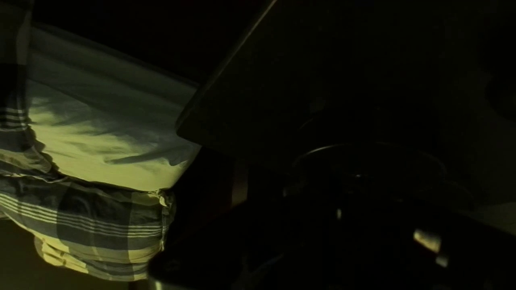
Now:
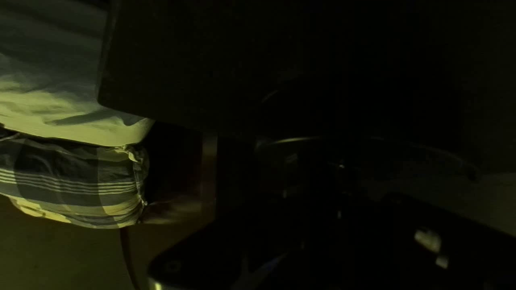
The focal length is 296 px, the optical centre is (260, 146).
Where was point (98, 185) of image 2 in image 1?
[129, 227]
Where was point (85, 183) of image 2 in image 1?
[117, 225]
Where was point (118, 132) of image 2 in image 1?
[159, 174]
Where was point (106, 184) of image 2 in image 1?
[136, 227]
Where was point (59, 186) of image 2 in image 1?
[93, 227]
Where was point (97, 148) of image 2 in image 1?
[132, 192]
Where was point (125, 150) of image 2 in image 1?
[157, 194]
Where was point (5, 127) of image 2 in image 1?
[58, 170]
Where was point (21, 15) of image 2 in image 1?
[103, 78]
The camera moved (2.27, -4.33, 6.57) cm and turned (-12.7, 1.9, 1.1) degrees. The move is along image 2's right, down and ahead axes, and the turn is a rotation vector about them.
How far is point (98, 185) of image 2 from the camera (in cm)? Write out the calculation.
In image 1: (129, 227)
Lens distortion: small
Corrected for the turn = (129, 227) rotated by (12.7, -1.9, -1.1) degrees = (123, 163)
Disparity in x = 123 - 98 = 25 px
Pixels from centre = 123 - 260 = -137 px
Depth = (focal length · move right - pixels from centre · move ahead) / disparity = (296 · 2.27 - (-137) · 6.57) / 25 = (671.92 - (-900.09)) / 25 = 1572.01 / 25 = 62.9 cm
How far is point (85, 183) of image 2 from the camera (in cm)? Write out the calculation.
In image 1: (117, 225)
Lens distortion: small
Corrected for the turn = (117, 225) rotated by (12.7, -1.9, -1.1) degrees = (111, 161)
Disparity in x = 111 - 85 = 26 px
Pixels from centre = 111 - 260 = -149 px
Depth = (focal length · move right - pixels from centre · move ahead) / disparity = (296 · 2.27 - (-149) · 6.57) / 26 = (671.92 - (-978.93)) / 26 = 1650.85 / 26 = 63.5 cm
